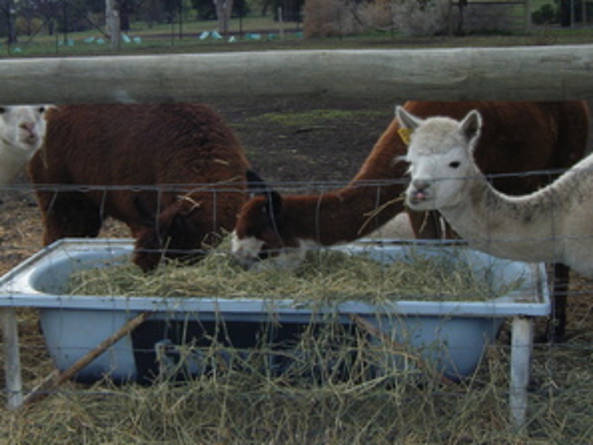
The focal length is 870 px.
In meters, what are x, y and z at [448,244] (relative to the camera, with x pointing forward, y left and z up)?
(4.90, -0.83, -0.12)

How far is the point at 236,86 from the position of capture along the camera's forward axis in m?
3.54

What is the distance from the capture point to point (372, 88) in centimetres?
349

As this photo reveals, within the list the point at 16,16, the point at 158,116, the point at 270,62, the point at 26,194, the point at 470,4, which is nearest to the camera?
the point at 270,62

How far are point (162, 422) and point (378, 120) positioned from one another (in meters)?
10.2

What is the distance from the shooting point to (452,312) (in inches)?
151

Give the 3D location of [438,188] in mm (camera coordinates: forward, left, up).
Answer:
(3798, -605, 148)

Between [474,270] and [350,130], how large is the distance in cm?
804

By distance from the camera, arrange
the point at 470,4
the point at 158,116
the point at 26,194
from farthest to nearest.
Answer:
1. the point at 470,4
2. the point at 26,194
3. the point at 158,116

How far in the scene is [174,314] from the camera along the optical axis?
13.2ft

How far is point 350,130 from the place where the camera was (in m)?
12.7

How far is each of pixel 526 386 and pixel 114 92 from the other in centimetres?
214

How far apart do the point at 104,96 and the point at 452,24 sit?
1407 inches

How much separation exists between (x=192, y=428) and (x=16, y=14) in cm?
4749

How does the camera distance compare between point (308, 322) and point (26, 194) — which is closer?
point (308, 322)

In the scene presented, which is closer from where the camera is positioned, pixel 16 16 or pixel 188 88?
pixel 188 88

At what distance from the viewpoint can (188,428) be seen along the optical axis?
12.4 ft

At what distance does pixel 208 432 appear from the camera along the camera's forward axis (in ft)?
12.5

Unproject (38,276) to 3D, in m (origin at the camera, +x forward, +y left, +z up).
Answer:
(4.61, 1.38, -0.29)

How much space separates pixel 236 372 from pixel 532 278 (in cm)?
147

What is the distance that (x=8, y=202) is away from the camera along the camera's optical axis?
360 inches

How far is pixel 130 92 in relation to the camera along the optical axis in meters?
3.57

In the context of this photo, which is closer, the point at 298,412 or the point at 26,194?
the point at 298,412
